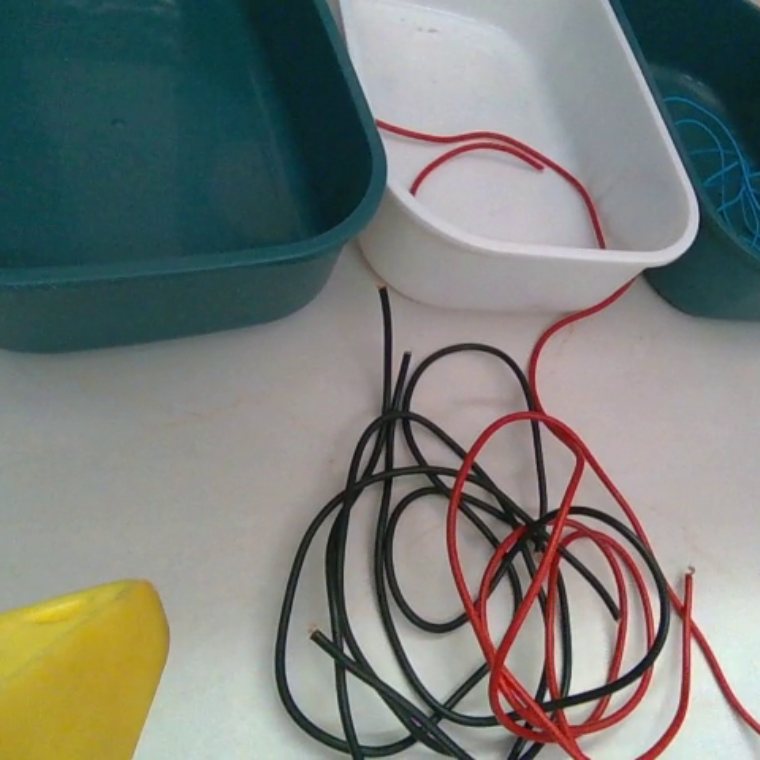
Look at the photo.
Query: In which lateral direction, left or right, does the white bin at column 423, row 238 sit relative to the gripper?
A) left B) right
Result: A)
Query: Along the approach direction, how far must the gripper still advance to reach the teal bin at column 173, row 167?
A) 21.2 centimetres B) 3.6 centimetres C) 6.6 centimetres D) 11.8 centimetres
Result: A)
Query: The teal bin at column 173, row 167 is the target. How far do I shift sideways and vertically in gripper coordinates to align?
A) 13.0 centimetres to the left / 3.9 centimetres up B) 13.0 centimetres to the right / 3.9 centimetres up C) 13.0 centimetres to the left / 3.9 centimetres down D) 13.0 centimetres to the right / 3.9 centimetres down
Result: A)
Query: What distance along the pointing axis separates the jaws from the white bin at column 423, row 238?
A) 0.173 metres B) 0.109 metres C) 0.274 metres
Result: A)
